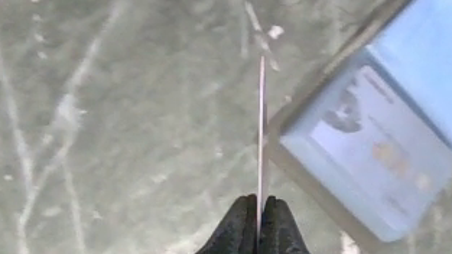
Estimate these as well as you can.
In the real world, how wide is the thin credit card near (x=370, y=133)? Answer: I'd say 5.6 cm.
